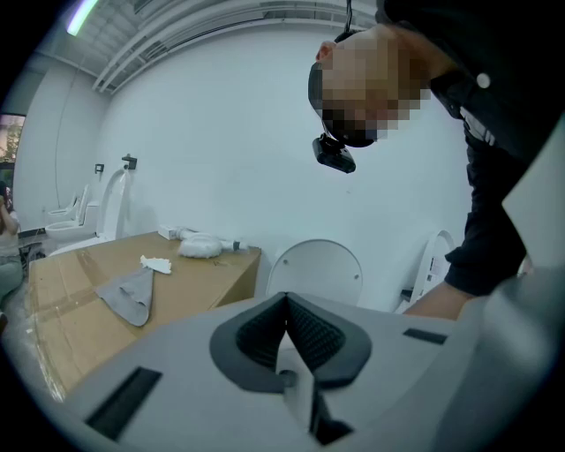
I'd like the distance from the camera to the spot at pixel (169,296). 25.1 centimeters
Depth reading at the spot at pixel (376,182)? 59.6 centimeters
Which one's nearer, the spot at pixel (252,121) or the spot at pixel (337,290)? the spot at pixel (337,290)
Estimate the camera's range to the spot at pixel (174,316). 20.4 centimeters
